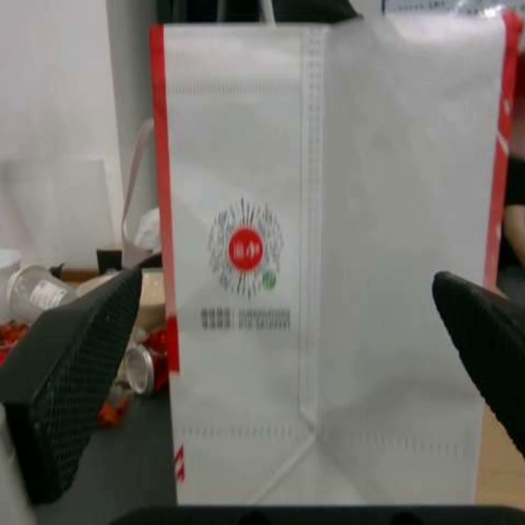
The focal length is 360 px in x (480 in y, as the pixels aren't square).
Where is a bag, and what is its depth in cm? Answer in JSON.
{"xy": [333, 157], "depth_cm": 19.6}
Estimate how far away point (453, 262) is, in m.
0.185
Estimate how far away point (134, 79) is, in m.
0.892
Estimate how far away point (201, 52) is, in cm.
18.9
